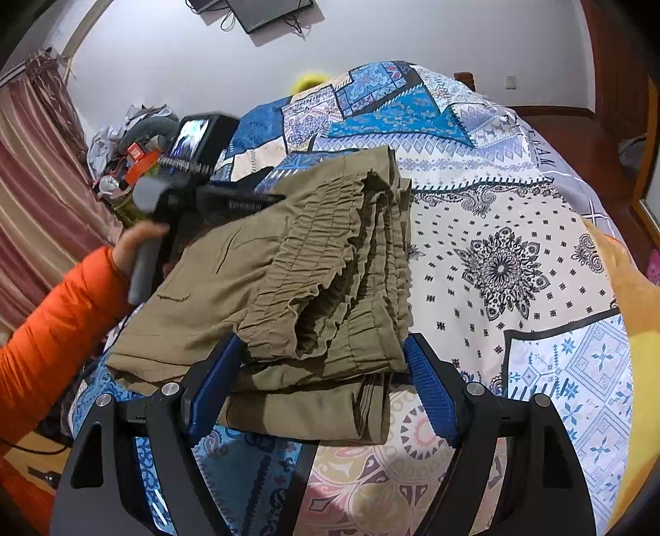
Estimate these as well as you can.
**what is distance of the point at (444, 106) to the camera**
38.9 centimeters

**what is distance of the point at (531, 220) to the camera**
19.7 centimeters

**please estimate depth for the point at (430, 297)**
16.9 centimeters

**From where this photo was taken, how far away is the point at (272, 188)?**
33.2 centimeters

**please estimate depth for the point at (430, 389)**
8.1 centimeters

